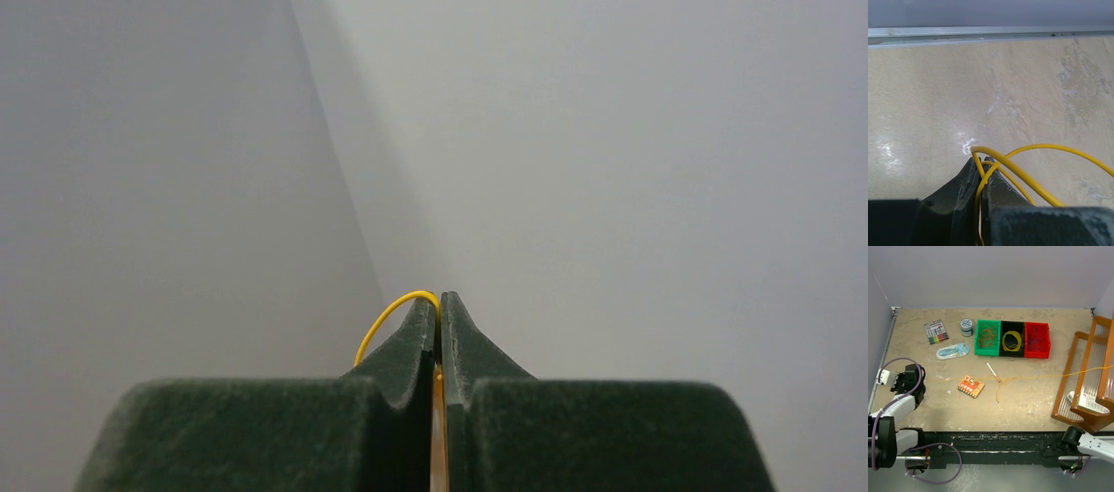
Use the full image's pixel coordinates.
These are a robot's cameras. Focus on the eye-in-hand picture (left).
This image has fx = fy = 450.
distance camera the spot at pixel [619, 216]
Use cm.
35.7 cm, roughly.
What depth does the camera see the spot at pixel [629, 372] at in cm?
39.3 cm from the camera.
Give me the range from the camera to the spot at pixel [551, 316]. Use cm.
Its depth is about 44.7 cm.
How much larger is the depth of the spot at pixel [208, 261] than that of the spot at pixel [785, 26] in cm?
Around 48.5 cm, I think.
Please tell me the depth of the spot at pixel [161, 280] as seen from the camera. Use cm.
70.5 cm from the camera.
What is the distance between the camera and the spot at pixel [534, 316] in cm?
46.7 cm.
